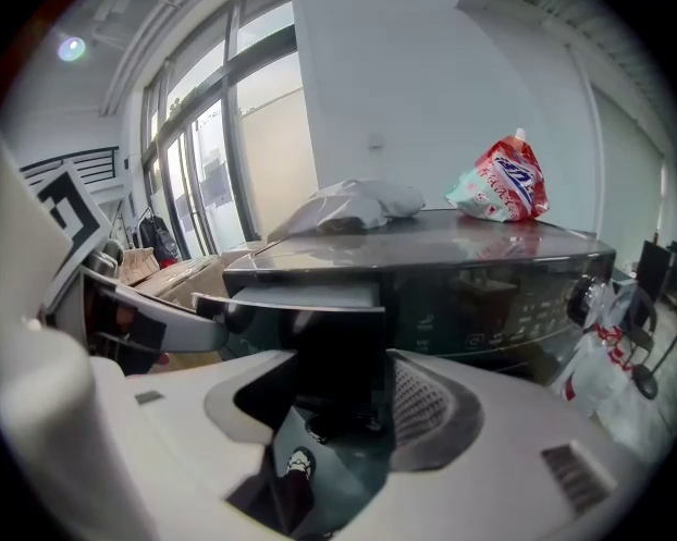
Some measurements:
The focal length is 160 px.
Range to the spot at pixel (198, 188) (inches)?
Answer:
59.9 inches
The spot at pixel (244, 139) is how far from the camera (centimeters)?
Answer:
122.1 centimeters
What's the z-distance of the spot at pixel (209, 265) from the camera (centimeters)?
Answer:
51.6 centimeters
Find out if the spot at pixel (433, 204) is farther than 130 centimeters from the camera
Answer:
no
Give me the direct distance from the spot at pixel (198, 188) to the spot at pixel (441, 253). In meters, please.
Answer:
2.469 meters
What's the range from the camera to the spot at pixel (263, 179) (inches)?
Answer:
52.7 inches
